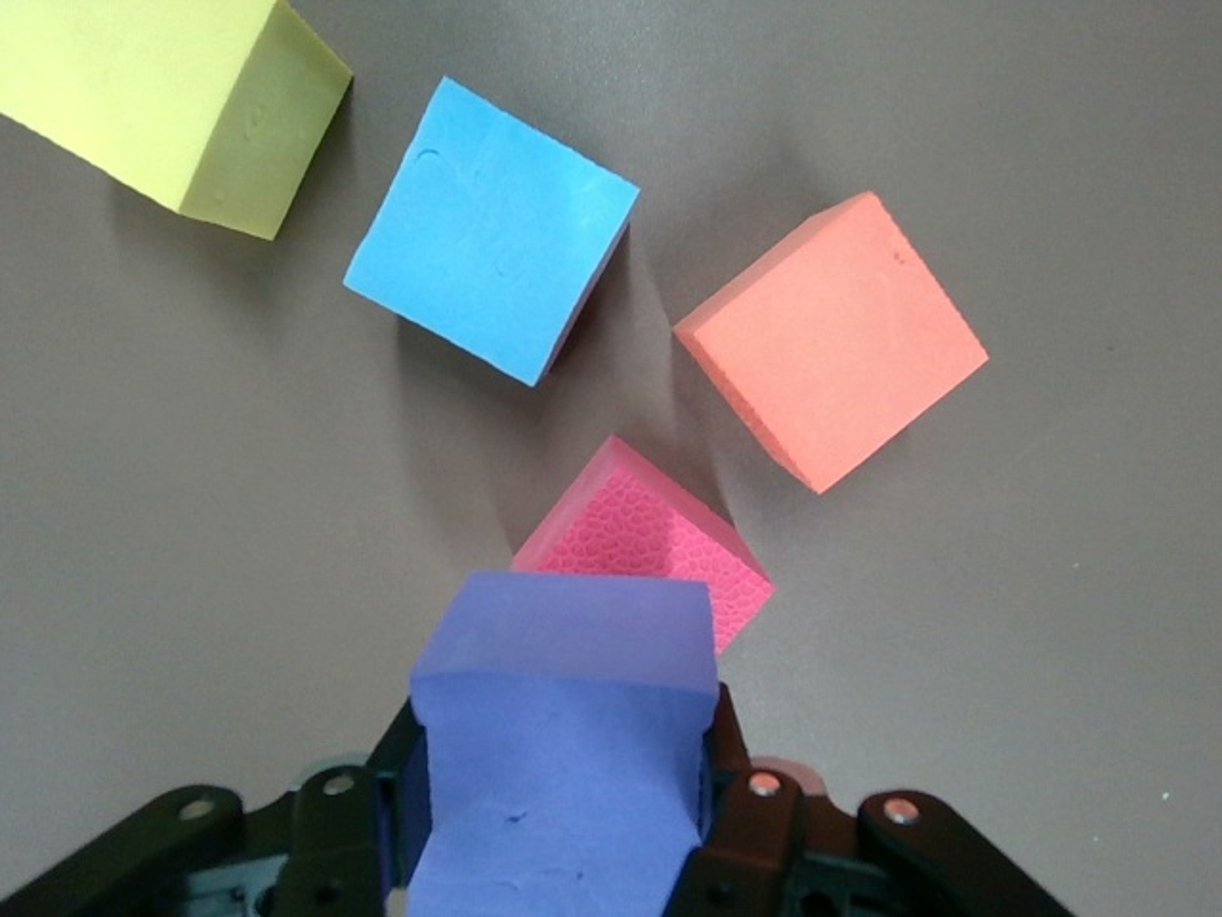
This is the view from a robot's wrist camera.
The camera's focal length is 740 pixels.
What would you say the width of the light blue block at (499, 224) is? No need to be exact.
6cm.

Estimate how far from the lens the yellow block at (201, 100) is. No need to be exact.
19cm.

